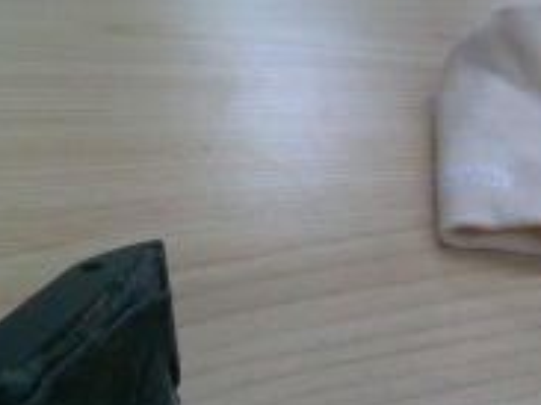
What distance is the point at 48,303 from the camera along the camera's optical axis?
0.254 ft

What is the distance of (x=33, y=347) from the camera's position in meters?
0.068

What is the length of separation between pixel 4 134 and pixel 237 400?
97 mm

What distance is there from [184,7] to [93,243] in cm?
11.2

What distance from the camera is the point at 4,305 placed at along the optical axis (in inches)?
5.66

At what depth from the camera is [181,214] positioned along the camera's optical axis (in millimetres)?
166

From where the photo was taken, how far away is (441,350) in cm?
14.0

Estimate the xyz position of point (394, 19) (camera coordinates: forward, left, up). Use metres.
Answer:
(0.252, -0.049, 0.071)

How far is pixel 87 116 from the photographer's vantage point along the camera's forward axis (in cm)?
19.1

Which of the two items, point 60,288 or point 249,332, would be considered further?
point 249,332

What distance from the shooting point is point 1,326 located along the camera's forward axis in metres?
0.073

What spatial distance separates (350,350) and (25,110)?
110 millimetres

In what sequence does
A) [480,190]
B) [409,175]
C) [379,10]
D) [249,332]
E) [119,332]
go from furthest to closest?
1. [379,10]
2. [409,175]
3. [480,190]
4. [249,332]
5. [119,332]

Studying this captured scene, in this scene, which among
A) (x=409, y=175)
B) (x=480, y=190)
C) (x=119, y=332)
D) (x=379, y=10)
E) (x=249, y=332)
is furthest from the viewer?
(x=379, y=10)

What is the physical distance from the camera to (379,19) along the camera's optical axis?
25.1cm

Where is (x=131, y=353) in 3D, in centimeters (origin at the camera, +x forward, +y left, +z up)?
(8.0, 1.6, -1.8)

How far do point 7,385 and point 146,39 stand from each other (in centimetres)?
17.3

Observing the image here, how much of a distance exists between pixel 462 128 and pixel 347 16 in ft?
0.286

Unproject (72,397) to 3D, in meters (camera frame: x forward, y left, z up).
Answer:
(0.069, 0.020, -0.020)

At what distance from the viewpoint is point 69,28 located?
22.1 centimetres

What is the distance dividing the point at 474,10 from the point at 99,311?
0.777ft

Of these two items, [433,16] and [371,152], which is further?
[433,16]
